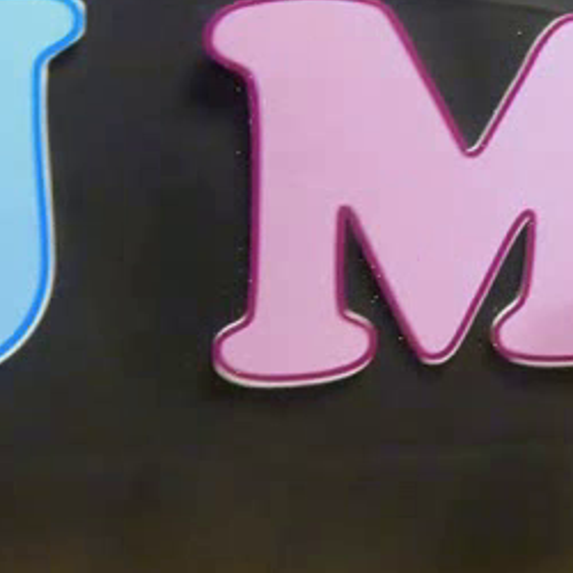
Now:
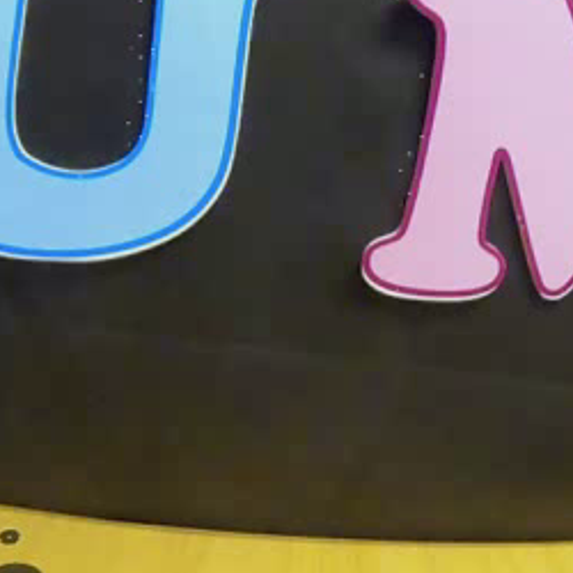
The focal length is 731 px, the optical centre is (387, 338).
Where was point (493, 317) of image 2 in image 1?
[374, 391]
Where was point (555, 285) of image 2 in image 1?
[437, 346]
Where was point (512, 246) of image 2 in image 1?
[378, 311]
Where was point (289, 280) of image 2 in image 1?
[143, 383]
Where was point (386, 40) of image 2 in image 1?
[196, 103]
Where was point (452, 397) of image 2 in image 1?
[351, 478]
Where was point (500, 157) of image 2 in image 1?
[345, 214]
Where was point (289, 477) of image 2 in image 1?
out of view
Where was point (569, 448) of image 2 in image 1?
[494, 511]
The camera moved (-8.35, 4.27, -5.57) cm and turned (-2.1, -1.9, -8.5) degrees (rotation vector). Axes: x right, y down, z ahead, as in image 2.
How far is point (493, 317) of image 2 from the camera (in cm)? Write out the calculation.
Same point in image 1: (374, 391)
Lens distortion: too large to triangulate
Depth ≈ 60.4 cm
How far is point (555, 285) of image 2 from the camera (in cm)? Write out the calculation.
Same point in image 1: (437, 346)
Lens distortion: too large to triangulate
Depth ≈ 59.3 cm
